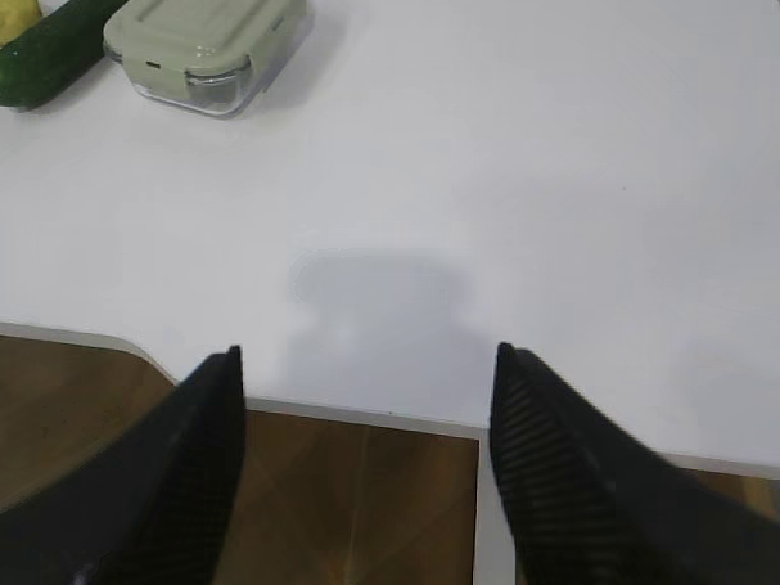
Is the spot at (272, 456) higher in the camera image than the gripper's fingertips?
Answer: No.
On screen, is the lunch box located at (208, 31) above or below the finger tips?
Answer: Above.
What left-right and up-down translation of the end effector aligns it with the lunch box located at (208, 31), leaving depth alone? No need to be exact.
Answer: Left 4 inches, up 2 inches.
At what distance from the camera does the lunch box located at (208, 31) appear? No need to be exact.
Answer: 16 inches.
